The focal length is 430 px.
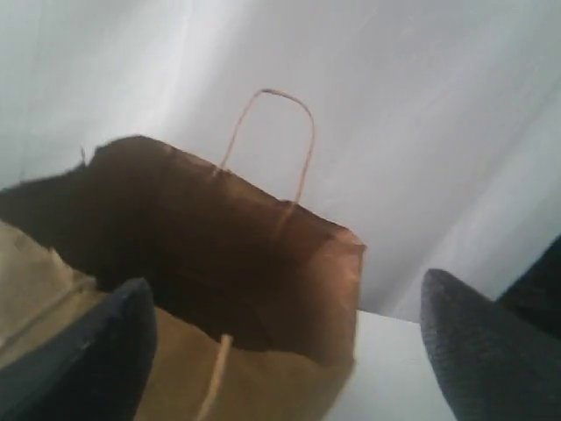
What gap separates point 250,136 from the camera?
56.9 cm

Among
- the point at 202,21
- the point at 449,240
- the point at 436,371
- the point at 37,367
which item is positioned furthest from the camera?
the point at 449,240

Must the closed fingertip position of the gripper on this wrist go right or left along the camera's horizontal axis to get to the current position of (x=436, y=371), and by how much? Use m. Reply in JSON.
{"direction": "right", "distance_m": 0.039}

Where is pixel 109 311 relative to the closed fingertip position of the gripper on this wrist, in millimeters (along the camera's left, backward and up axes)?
(40, 23, 7)

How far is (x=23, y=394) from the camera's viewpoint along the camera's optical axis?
68 mm

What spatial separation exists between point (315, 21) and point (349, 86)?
90 millimetres

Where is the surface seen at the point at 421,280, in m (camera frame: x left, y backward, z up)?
(-0.240, -0.735, -0.150)

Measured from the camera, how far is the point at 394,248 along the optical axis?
2.273 feet

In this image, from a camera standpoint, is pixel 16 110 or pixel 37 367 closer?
pixel 37 367

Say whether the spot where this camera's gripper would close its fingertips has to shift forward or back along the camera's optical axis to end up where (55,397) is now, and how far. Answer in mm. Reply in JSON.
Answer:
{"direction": "back", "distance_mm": 48}

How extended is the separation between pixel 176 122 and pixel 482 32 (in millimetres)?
382

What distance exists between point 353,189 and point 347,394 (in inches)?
10.54

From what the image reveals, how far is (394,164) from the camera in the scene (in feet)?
1.979

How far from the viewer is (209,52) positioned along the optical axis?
0.508 metres

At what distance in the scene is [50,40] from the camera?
49.7cm

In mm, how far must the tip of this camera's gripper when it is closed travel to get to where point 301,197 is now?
511

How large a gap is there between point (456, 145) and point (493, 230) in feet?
0.597

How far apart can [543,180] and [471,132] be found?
5.92 inches

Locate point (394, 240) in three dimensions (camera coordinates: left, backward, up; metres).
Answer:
(-0.181, -0.683, -0.077)

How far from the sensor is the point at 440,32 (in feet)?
1.657

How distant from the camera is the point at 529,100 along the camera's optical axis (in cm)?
55.6

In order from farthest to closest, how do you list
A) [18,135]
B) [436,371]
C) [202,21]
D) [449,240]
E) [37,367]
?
[449,240] → [18,135] → [202,21] → [436,371] → [37,367]

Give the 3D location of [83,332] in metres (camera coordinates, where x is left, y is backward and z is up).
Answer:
(0.040, -0.089, -0.029)

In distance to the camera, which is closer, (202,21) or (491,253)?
(202,21)

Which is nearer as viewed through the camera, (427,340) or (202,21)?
(427,340)

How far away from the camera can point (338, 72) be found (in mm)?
528

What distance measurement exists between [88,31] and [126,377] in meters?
0.486
